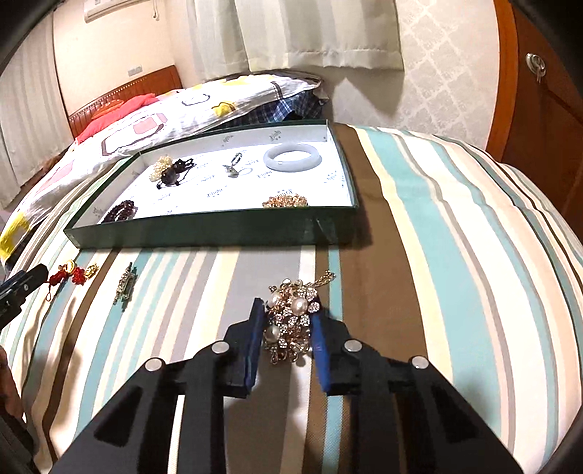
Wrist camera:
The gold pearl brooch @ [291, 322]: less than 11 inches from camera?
yes

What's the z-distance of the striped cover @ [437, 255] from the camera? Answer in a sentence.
Seen from the camera, the striped cover @ [437, 255] lies at a depth of 5.5 inches.

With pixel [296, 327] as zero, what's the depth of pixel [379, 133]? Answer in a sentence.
The difference in camera distance, pixel [379, 133] minus pixel [296, 327], is 7.6 inches.

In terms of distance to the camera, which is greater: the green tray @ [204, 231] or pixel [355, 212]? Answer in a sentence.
Between pixel [355, 212] and the green tray @ [204, 231], the one that lies farther from the camera is the green tray @ [204, 231].

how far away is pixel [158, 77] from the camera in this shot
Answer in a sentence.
The depth of pixel [158, 77] is 64.7 inches.

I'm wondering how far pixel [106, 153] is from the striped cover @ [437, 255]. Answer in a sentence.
The distance of the striped cover @ [437, 255] from pixel [106, 153] is about 32.6 inches.

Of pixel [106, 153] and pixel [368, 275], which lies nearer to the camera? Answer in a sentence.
Depth-wise, of pixel [106, 153] and pixel [368, 275], the nearer is pixel [368, 275].

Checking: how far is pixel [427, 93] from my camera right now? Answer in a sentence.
The scene depth at pixel [427, 93] is 19.1 inches.

